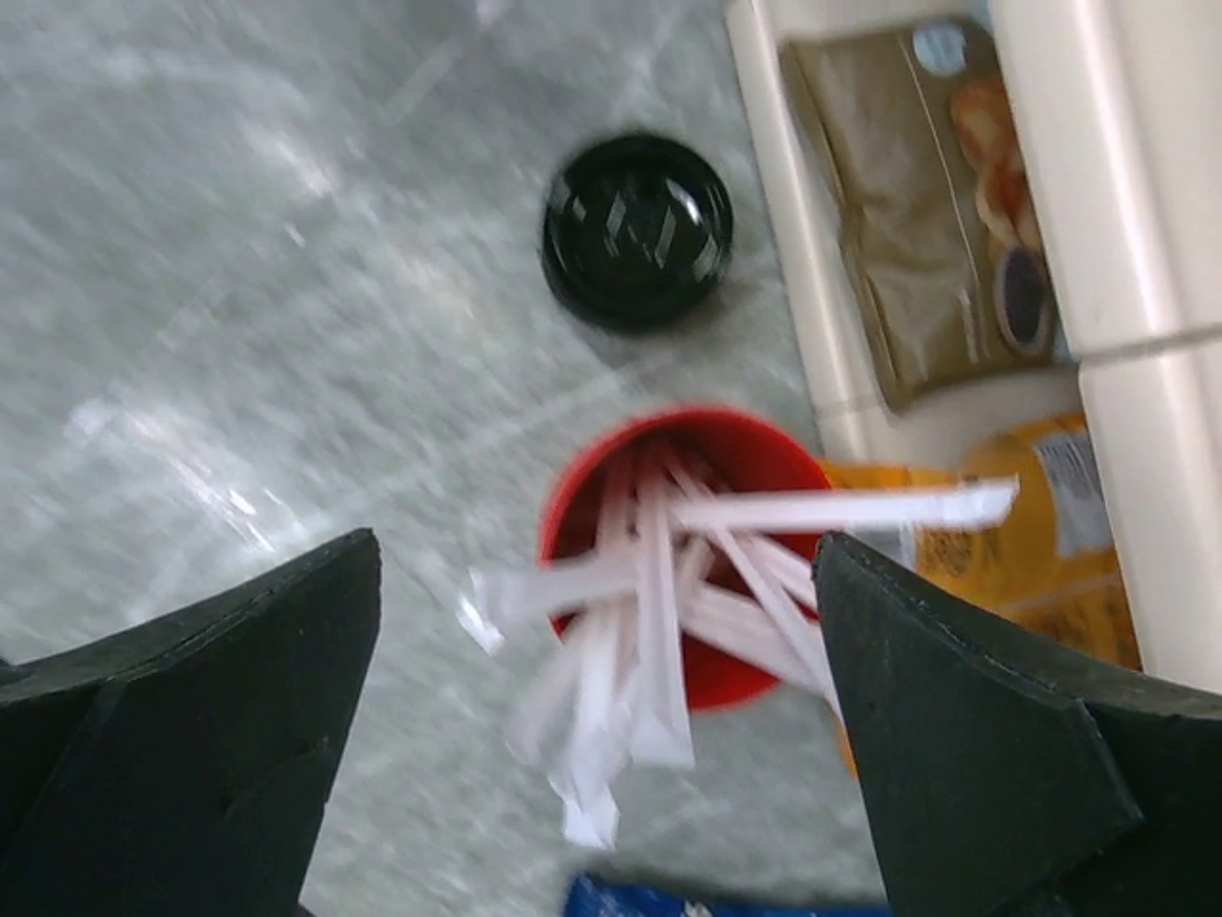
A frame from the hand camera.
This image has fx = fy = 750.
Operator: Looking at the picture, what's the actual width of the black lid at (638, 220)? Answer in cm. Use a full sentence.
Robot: To fit around the black lid at (638, 220), the fingers should spread 8.8 cm.
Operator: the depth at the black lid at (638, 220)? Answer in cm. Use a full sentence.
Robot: The camera is separated from the black lid at (638, 220) by 35.9 cm.
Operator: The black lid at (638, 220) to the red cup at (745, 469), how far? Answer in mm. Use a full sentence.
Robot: Taking depth into account, the black lid at (638, 220) and the red cup at (745, 469) are 130 mm apart.
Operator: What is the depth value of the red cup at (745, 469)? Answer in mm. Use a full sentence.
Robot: From where the picture was taken, the red cup at (745, 469) is about 330 mm away.
